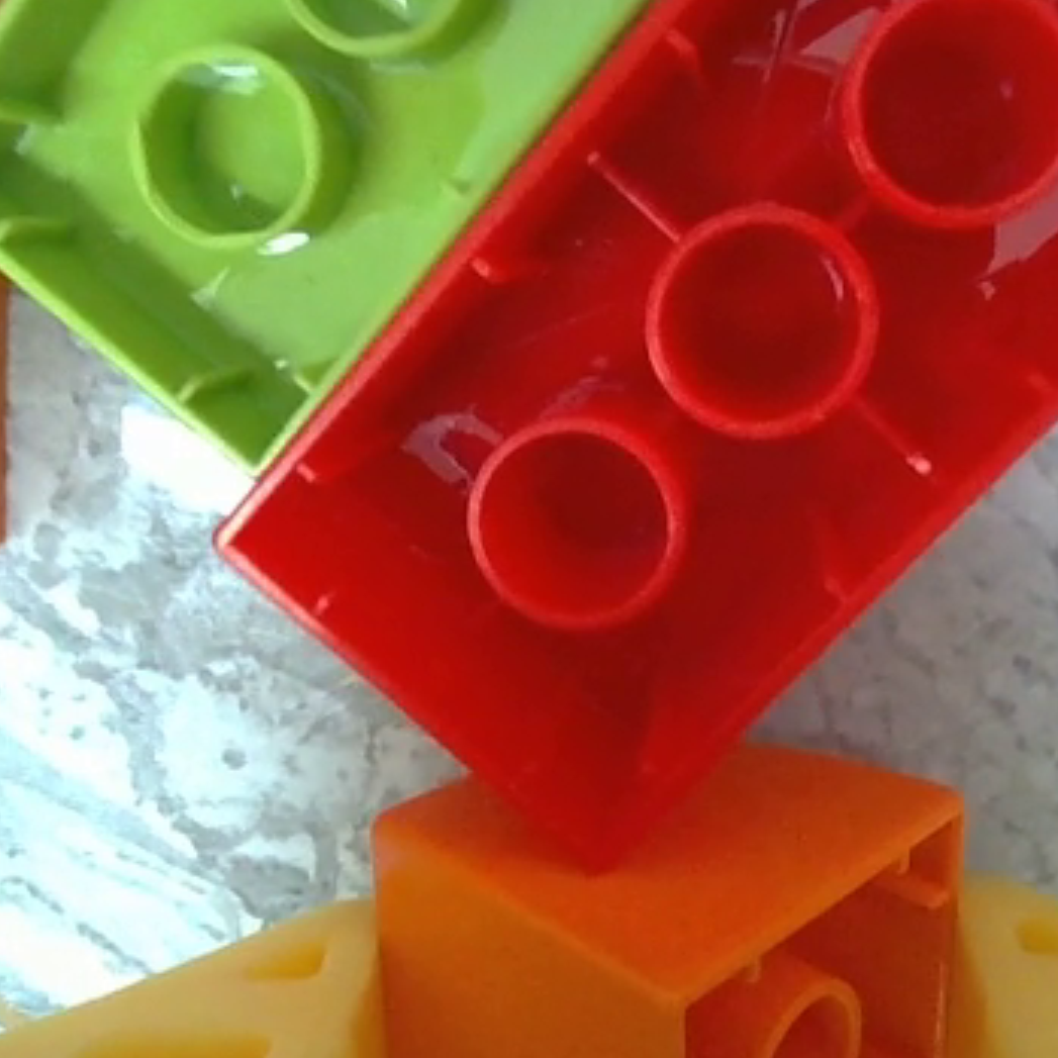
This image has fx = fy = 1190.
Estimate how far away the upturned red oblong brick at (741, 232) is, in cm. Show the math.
Actual span ≈ 3.2 cm
Opposite edges: (591, 82), (992, 483)
Span in the image = sqrt((992 - 591)^2 + (483 - 82)^2) = 567 px
Depth = focal length * actual span / span in the image = 1190 * 3.2 / 567 = 6.7 cm
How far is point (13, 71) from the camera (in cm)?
7.6
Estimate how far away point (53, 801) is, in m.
0.103
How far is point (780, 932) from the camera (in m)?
0.073
